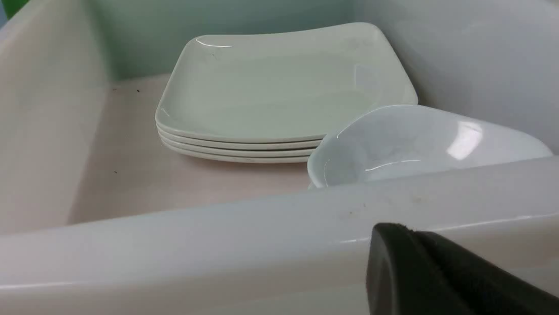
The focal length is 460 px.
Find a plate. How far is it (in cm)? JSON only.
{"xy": [265, 88], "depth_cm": 48.4}
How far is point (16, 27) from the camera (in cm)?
38.6
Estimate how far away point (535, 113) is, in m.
0.302
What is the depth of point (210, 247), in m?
0.146
